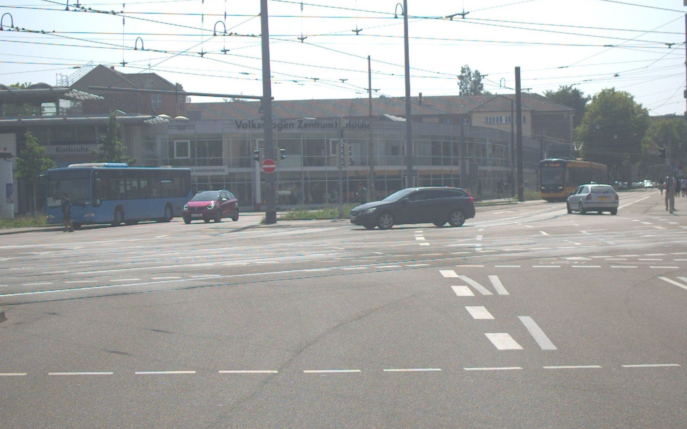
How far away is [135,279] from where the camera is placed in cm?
2182

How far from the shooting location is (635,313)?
16.2 meters

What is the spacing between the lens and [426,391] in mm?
10266

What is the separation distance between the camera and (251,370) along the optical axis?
11.3 m

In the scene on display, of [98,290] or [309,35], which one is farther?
[309,35]

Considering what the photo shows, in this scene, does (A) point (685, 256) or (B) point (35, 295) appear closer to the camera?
(B) point (35, 295)

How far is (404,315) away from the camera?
53.1 feet

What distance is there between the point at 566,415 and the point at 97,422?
321cm

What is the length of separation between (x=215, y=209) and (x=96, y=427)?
5338 cm

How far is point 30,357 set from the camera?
1214cm

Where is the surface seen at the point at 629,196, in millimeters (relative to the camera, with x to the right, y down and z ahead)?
(13437, -858, 61509)

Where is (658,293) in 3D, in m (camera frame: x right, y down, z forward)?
(4.54, 1.12, 18.86)

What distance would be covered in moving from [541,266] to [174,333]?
35.7 ft

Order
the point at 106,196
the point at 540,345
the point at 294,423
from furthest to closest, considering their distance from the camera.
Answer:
the point at 106,196 → the point at 540,345 → the point at 294,423

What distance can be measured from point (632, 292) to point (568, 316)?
332cm

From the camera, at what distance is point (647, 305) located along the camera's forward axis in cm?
1742

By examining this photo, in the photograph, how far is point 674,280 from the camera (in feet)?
68.9

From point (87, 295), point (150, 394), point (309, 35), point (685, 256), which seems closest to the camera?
point (150, 394)

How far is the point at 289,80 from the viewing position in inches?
2182

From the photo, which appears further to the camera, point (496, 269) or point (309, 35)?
point (309, 35)

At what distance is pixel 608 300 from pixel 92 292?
24.2ft

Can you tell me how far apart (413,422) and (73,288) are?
40.1ft

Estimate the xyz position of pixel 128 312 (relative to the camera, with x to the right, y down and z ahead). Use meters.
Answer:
(-2.67, 1.21, 16.32)
